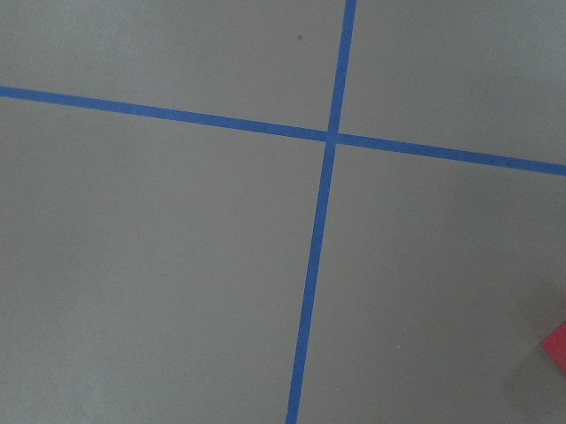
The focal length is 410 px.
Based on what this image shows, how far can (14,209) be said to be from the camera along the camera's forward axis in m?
0.388

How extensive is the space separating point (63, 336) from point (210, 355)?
0.454 feet

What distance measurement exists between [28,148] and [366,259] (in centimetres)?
33.6

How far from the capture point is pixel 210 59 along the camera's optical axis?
0.391m

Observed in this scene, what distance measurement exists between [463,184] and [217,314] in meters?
0.257

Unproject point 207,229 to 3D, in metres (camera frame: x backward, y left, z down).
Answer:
(-0.382, 0.070, 0.014)

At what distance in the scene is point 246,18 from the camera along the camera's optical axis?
39.2 centimetres

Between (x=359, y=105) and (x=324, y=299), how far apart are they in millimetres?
184

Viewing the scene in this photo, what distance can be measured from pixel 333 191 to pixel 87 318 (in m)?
0.258

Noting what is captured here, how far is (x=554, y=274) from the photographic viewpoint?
1.224ft

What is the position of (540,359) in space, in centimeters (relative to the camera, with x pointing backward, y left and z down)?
(-37.0, -23.3, 13.2)

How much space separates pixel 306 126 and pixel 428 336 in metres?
0.223

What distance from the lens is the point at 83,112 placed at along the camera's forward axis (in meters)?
0.391

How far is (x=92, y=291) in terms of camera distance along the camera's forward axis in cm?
38.2

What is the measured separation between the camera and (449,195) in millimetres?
379

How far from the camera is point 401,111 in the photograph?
1.260ft

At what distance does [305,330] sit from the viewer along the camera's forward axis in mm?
376

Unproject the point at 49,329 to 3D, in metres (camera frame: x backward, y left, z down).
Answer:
(-0.381, 0.217, 0.108)
